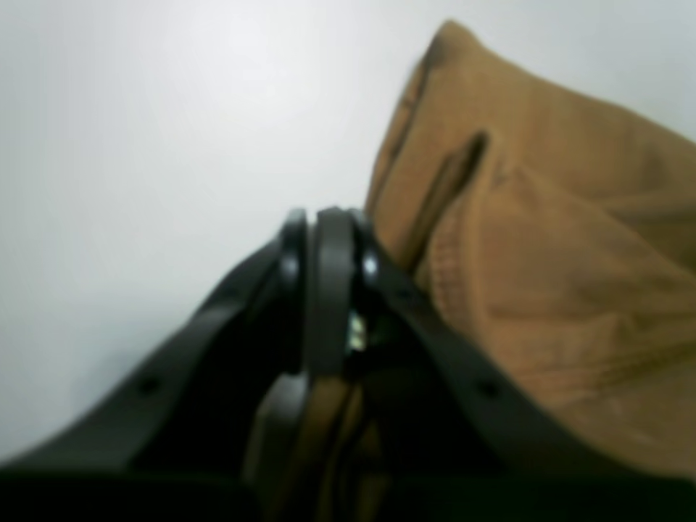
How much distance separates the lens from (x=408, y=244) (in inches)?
4.98

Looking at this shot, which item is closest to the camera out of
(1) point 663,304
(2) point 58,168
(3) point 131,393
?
(3) point 131,393

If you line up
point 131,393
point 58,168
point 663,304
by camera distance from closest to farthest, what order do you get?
point 131,393 → point 58,168 → point 663,304

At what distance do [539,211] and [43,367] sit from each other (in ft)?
0.53

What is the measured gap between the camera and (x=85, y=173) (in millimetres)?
103

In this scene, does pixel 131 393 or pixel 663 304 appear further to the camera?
pixel 663 304

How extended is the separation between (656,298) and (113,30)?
19.1cm

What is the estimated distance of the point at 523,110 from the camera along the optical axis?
12.7cm

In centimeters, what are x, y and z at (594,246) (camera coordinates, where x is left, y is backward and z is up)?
(-8.2, -13.7, 0.5)

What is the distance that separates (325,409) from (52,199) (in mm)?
99

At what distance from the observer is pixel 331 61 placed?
0.366 ft

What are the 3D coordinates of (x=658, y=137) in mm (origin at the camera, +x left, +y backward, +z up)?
(-103, -138, 41)

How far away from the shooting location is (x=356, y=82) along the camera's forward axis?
11.4cm

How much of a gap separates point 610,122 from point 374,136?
0.08 metres

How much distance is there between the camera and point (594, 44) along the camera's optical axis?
0.413 feet

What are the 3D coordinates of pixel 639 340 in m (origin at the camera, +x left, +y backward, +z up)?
(-0.103, -0.147, -0.028)

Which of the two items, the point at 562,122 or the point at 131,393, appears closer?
the point at 131,393

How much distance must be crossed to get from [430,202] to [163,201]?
0.260 feet

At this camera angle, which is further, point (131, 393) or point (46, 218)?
point (46, 218)

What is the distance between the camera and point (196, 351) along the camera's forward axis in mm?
67

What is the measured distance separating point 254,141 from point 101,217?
4.8 centimetres

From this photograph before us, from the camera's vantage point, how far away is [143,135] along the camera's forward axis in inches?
4.11

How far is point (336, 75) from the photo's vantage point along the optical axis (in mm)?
113
